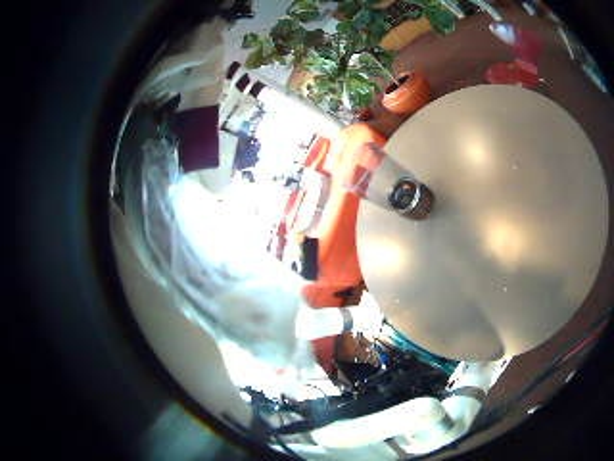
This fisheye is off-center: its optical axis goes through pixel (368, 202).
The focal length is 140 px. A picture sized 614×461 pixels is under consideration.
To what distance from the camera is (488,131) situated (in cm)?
32.6

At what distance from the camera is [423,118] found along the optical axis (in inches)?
21.89

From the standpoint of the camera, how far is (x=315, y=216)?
6.722 feet

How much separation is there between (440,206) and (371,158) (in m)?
0.254

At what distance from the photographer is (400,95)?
1374mm

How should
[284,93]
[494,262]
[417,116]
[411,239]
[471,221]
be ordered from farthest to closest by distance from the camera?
1. [284,93]
2. [417,116]
3. [411,239]
4. [471,221]
5. [494,262]

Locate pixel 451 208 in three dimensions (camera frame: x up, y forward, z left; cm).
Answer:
(-1.5, 36.3, -22.9)

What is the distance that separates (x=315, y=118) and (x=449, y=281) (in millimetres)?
3086

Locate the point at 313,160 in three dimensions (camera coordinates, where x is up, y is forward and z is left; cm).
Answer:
(99.4, 314.5, 128.7)

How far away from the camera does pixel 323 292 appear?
1358 millimetres

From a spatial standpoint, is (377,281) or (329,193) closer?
(377,281)

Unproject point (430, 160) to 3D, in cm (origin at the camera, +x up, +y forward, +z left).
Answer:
(14.9, 46.6, -21.5)

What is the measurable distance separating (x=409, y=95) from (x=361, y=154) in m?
1.608

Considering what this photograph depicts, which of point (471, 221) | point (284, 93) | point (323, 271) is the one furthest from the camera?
point (284, 93)

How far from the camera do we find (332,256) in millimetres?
1089

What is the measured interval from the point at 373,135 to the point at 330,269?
1.524m

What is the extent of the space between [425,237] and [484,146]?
32.2cm

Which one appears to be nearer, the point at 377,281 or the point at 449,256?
the point at 449,256

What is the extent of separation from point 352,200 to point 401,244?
28.62 inches

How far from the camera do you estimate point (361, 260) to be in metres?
0.551

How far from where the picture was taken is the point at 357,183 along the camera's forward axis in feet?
0.932

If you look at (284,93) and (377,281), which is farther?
(284,93)

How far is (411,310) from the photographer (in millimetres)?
332
